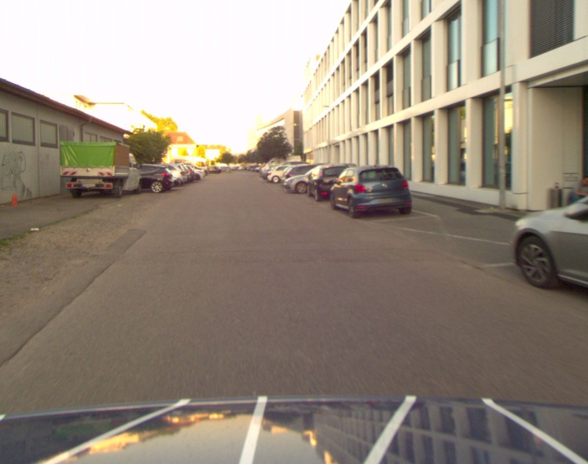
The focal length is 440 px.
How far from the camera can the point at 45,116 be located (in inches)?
641

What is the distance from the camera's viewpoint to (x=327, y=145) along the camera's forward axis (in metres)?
48.5

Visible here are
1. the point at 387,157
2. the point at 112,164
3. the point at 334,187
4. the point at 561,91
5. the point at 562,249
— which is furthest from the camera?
the point at 387,157

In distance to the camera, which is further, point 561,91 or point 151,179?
point 151,179

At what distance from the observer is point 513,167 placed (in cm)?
1177

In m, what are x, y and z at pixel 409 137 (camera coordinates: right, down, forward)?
(5.68, -4.85, 22.02)

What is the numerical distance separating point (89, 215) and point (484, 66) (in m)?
12.9

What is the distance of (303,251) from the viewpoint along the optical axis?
8184 mm

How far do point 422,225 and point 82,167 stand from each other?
39.5ft

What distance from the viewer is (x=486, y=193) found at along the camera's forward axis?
13.4 metres

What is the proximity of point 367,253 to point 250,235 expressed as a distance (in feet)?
10.4

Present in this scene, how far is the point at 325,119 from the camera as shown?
1889 inches

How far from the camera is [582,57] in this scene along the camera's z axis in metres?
9.09

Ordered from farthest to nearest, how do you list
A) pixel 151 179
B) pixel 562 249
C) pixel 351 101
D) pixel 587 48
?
pixel 351 101 > pixel 151 179 > pixel 587 48 > pixel 562 249

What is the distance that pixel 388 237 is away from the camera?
9.76 m

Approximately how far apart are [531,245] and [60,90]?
59833mm

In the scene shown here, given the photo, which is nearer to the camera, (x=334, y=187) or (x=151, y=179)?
(x=334, y=187)

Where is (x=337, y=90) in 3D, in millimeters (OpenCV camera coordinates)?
(3877, -13206, 39716)

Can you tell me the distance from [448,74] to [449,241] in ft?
32.6

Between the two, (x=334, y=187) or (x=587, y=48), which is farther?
(x=334, y=187)

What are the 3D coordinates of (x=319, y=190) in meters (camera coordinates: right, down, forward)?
(0.96, -1.73, 17.83)

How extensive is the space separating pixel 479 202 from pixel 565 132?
323 cm

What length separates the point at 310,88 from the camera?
65.1 metres
